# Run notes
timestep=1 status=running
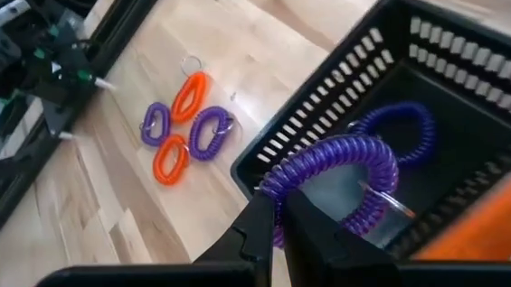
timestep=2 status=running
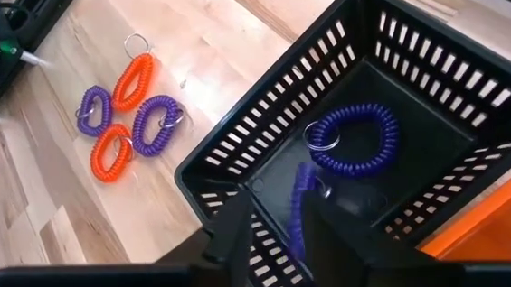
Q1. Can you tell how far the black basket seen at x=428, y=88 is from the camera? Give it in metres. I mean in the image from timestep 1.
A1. 0.198

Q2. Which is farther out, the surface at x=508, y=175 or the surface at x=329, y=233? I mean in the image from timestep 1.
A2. surface at x=508, y=175

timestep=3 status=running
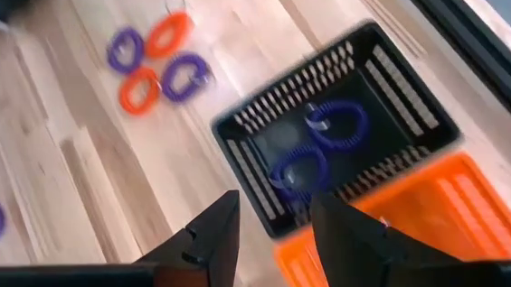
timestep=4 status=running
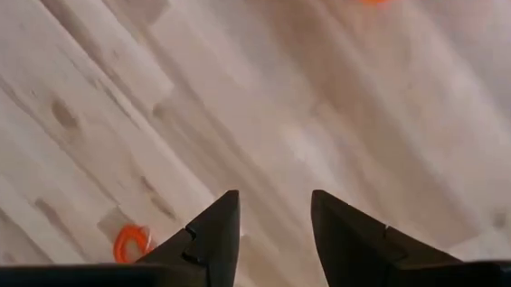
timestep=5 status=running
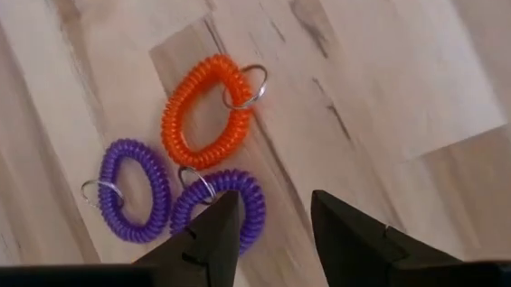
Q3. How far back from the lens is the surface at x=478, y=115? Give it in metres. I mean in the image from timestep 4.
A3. 0.220

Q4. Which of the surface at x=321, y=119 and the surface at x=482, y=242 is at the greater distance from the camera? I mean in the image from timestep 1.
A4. surface at x=321, y=119

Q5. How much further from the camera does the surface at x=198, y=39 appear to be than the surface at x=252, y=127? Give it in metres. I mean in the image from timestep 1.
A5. 0.079

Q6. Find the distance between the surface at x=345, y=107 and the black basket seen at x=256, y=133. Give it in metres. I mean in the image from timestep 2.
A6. 0.060

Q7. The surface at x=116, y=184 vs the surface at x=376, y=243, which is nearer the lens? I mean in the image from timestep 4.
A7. surface at x=376, y=243

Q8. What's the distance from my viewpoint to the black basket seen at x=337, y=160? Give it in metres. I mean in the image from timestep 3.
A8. 0.269

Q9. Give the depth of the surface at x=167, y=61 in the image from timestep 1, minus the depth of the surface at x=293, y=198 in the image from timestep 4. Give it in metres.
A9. 0.110

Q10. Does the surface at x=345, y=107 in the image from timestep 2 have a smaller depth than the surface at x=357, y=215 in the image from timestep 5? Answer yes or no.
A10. No

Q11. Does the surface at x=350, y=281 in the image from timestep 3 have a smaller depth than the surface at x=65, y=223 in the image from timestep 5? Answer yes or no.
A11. Yes

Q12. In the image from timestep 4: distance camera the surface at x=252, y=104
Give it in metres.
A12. 0.246

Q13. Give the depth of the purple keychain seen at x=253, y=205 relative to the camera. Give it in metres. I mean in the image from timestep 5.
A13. 0.143

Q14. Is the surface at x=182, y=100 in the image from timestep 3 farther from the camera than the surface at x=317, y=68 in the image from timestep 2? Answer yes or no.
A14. Yes

